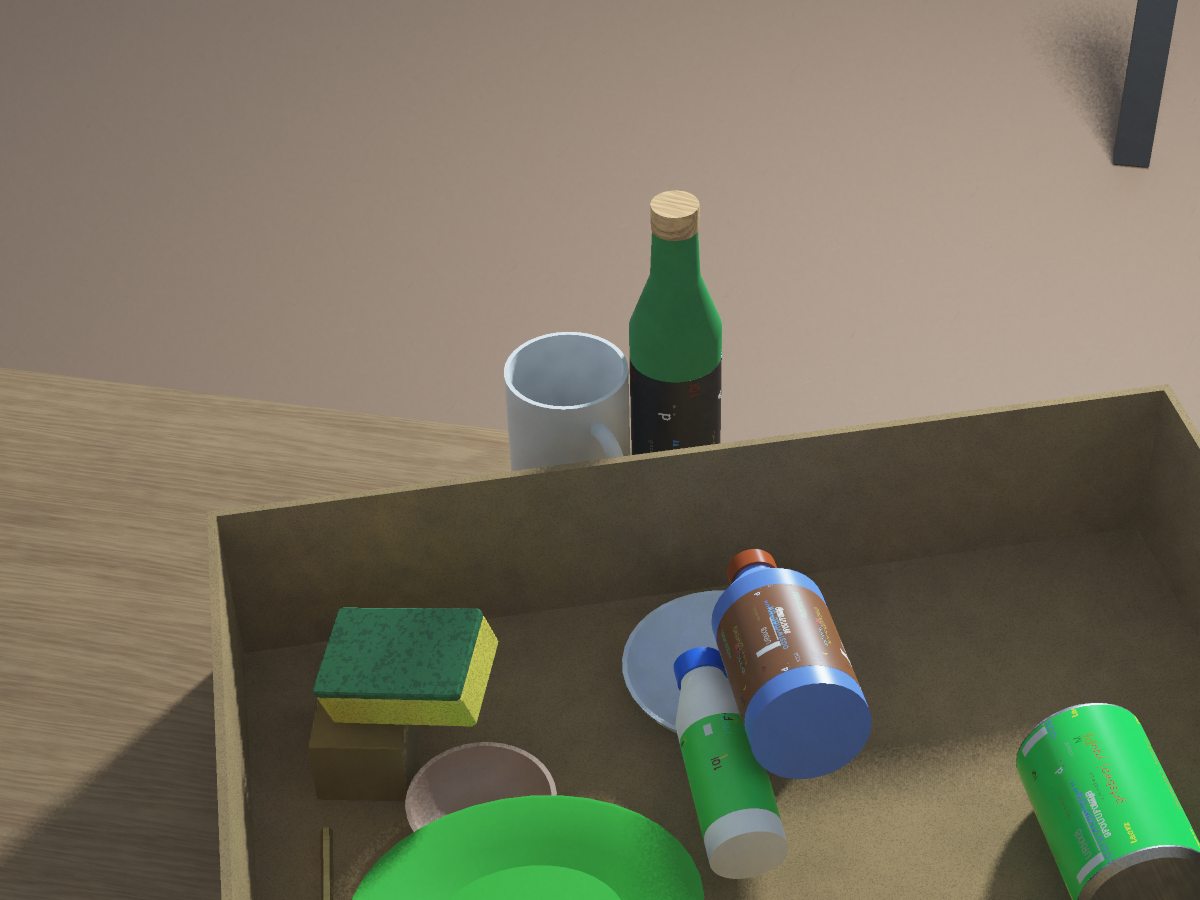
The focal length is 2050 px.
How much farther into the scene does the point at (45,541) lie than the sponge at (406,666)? The additional distance from the camera to the point at (45,541), beyond the sponge at (406,666), is 0.23 m.
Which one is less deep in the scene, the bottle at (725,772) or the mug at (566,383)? Out of the bottle at (725,772) and the mug at (566,383), closest to the camera is the bottle.
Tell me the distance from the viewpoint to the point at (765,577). The estimated depth of the point at (765,577) from the camera is 1.17 m.
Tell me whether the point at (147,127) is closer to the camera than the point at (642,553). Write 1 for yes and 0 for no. 0
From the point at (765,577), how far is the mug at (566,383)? The actual distance between the point at (765,577) and the mug at (566,383) is close to 0.27 m.
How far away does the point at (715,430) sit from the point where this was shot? Relative to the camera, the point at (715,430) sits at a depth of 1.35 m.
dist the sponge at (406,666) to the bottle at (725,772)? The segment joining the sponge at (406,666) and the bottle at (725,772) has a length of 0.19 m.
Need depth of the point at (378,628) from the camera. From where the picture was taken, the point at (378,628) is about 1.17 m away.
